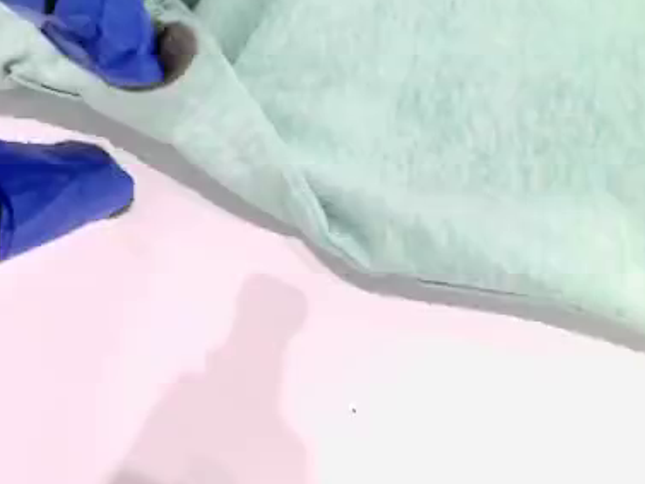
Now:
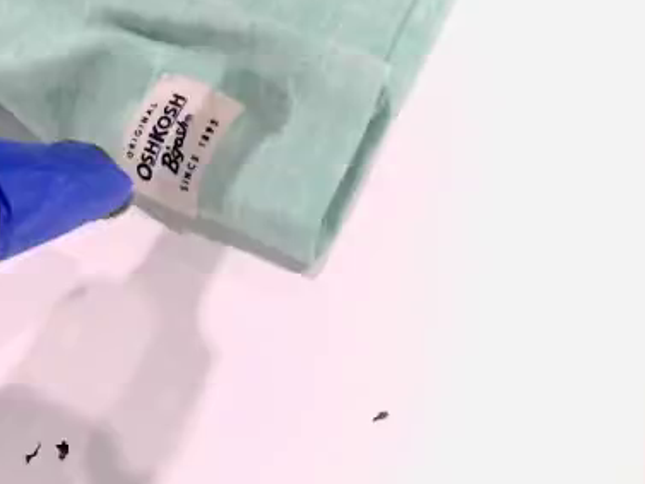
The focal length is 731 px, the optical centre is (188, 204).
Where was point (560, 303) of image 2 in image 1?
out of view
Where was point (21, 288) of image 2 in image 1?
[552, 427]
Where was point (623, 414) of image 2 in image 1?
out of view
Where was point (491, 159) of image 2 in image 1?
out of view
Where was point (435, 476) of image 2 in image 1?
out of view
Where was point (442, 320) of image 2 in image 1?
out of view
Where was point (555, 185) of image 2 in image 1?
out of view
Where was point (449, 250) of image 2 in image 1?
out of view
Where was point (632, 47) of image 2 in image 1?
out of view
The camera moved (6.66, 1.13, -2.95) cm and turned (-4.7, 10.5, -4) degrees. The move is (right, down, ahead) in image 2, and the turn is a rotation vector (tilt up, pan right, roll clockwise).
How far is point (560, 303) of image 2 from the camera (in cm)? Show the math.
Same point in image 1: out of view, so can't triangulate
Estimated depth ≈ 12.0 cm
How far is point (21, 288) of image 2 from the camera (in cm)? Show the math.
Same point in image 1: (552, 427)
Lens distortion: too large to triangulate
Estimated depth ≈ 15.5 cm
